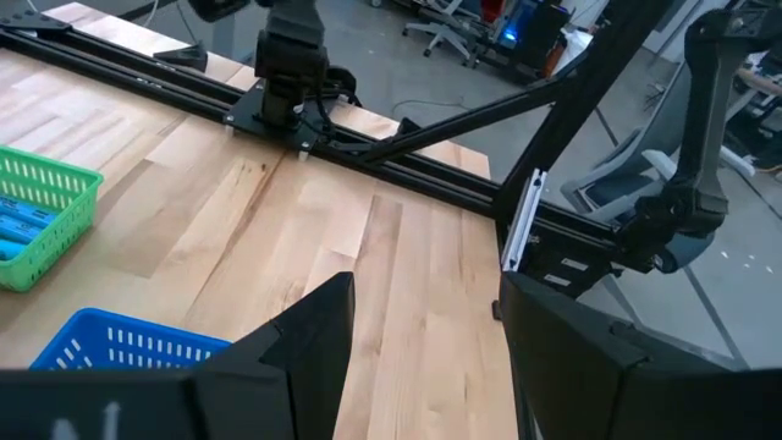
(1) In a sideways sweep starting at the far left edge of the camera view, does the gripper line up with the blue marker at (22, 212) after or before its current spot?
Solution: Before.
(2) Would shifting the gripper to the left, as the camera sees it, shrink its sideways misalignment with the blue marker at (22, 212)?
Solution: Yes.
